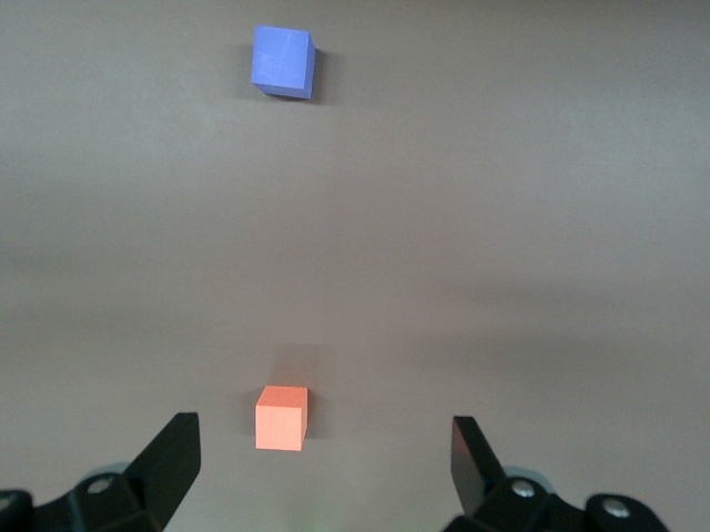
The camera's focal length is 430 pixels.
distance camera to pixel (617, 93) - 0.529m
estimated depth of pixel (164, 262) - 0.580m
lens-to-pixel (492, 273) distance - 0.577m
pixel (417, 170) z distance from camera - 0.552m
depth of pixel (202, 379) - 0.614m
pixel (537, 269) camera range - 0.575m
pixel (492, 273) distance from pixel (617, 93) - 0.270m
